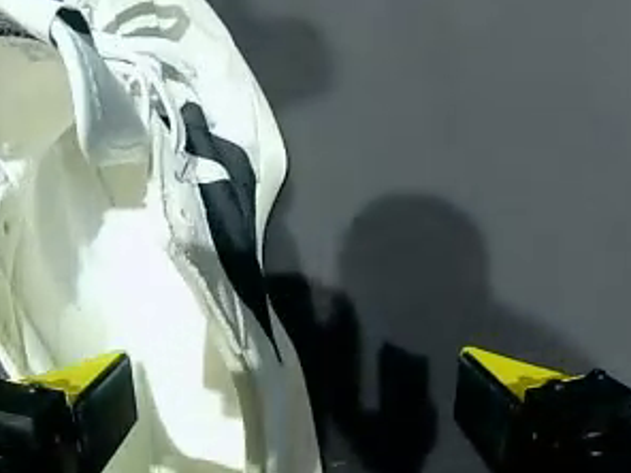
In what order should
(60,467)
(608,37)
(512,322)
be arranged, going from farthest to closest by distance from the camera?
(608,37)
(512,322)
(60,467)

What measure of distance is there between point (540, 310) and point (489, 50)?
14.7 centimetres

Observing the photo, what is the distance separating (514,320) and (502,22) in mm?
172

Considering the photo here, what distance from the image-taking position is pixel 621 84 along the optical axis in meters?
0.226

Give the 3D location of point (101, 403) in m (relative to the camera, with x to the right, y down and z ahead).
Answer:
(-0.048, 0.039, 0.090)

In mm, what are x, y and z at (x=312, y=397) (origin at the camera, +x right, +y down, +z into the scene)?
(-1, 76, 203)

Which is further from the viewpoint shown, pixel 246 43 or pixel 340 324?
pixel 246 43

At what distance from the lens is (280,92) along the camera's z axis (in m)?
0.230

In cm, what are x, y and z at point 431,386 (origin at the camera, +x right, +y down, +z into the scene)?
(5.6, 7.2, 20.3)

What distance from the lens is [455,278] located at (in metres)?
0.211

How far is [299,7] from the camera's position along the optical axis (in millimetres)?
239

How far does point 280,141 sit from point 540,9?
0.623ft

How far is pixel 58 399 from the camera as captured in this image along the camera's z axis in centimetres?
7.3

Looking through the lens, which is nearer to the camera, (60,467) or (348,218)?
(60,467)

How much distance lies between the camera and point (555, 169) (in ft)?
0.717

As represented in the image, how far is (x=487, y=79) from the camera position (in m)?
0.228

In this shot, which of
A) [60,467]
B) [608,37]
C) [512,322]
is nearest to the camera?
[60,467]

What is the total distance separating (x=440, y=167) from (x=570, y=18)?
148 millimetres

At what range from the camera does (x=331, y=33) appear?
0.773ft

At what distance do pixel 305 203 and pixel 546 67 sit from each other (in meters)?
0.165

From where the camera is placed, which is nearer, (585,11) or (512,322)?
(512,322)

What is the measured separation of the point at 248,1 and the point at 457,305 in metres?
0.207

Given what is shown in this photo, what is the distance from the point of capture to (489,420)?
0.093m
